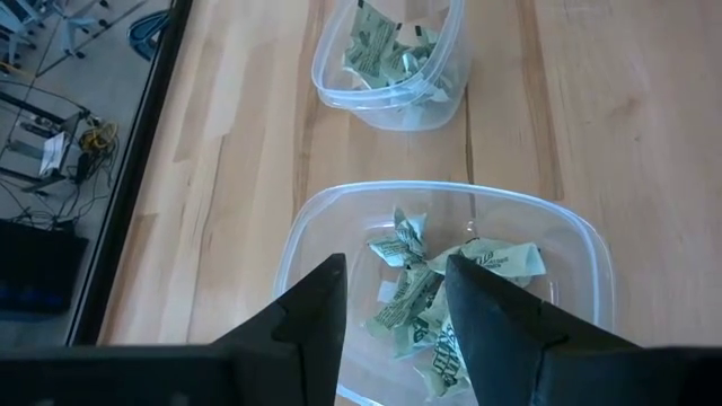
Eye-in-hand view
Compared with the fingertips, the larger container at 346,214 sits off to the side by 2 centimeters to the left.
Judging by eye, the larger container at 346,214 is 24 centimeters from the camera.
